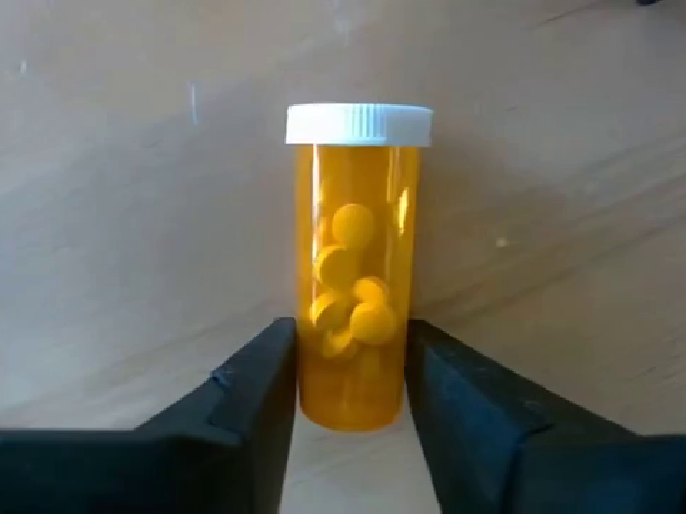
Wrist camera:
I want to know how far the orange medicine bottle @ <359, 142> is from the white cap @ <323, 123>. Answer: Approx. 0.007 metres.
Width across the orange medicine bottle, please. Answer: Approx. 0.023 metres.
How far does the white cap extend at its longest? Answer: Approx. 0.026 metres.
If you measured the orange medicine bottle with a tape, what would you get along its longest side? Answer: Approx. 0.064 metres.
